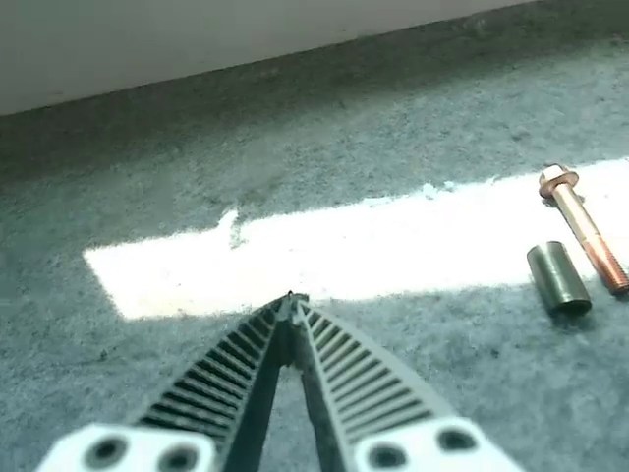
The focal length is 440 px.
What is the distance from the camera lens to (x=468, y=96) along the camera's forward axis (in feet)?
1.032

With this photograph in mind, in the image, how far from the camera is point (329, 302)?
8.96 inches

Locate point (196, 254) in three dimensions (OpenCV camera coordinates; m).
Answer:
(-0.072, 0.011, 0.269)

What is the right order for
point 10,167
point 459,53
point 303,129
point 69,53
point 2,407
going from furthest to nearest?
point 69,53
point 10,167
point 459,53
point 303,129
point 2,407

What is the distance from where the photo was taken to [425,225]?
0.248m

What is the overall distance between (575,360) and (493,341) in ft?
0.105

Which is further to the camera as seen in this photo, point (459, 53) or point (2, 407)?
point (459, 53)

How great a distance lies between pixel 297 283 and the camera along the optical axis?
9.44 inches

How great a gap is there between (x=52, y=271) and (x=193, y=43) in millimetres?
237

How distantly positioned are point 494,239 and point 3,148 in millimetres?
423

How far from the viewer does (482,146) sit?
27.9cm

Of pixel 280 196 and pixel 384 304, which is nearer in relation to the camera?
pixel 384 304

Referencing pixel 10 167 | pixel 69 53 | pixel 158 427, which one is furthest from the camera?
pixel 69 53

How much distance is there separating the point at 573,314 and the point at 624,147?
0.121 m

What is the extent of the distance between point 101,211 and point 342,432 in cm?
28.7

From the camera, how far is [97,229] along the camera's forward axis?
0.303 metres

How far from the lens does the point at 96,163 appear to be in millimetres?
356

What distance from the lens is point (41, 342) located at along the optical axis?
25.0 centimetres

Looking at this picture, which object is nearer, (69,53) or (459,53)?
(459,53)

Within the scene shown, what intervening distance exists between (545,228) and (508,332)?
0.065 m

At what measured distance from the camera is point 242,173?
0.310 meters

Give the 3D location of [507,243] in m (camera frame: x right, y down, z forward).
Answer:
(0.099, 0.004, 0.229)

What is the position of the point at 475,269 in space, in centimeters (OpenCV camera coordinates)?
(8.0, 1.7, 22.3)
